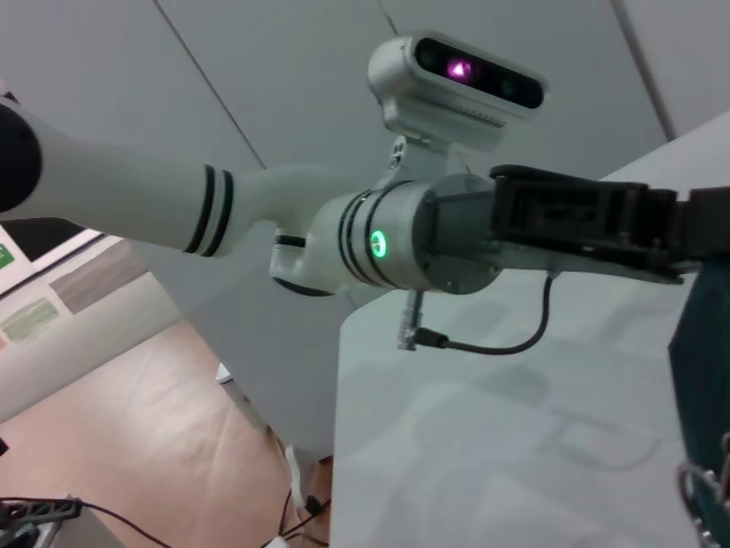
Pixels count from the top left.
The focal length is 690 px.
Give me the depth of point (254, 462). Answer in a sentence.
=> From where the picture was taken, point (254, 462) is about 190.3 cm away.
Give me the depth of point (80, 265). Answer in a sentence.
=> From where the picture was taken, point (80, 265) is about 279.7 cm away.
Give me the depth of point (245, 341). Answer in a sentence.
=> From where the picture was taken, point (245, 341) is about 138.0 cm away.
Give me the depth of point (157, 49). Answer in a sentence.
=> From where the picture was taken, point (157, 49) is about 107.4 cm away.
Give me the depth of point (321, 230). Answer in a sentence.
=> From where the picture was taken, point (321, 230) is about 39.0 cm away.
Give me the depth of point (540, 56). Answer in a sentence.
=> From where the picture was taken, point (540, 56) is about 112.5 cm away.
